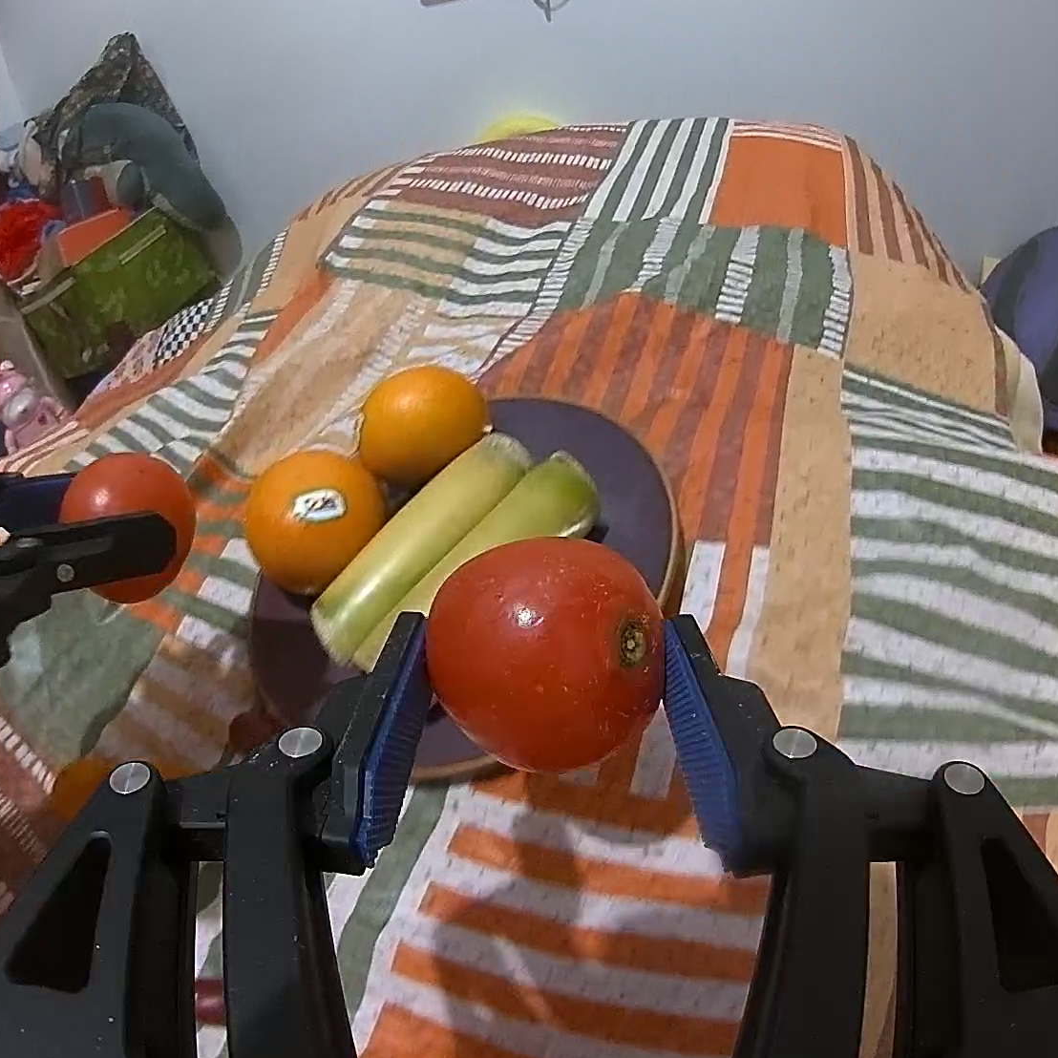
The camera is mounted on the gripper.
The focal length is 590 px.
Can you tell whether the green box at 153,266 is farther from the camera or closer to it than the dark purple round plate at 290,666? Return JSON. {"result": "farther"}
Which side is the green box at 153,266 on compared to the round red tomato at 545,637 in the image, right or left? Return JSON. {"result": "left"}
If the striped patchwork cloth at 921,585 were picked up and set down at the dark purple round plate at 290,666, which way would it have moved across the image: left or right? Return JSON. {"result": "left"}
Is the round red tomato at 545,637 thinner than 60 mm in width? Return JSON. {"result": true}
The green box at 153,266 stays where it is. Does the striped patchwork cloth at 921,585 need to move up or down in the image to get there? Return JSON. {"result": "up"}
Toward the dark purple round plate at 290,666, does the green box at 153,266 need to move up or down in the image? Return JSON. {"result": "down"}
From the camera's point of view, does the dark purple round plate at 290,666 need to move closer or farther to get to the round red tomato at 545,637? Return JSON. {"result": "closer"}
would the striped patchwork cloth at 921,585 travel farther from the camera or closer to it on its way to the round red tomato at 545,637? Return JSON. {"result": "closer"}
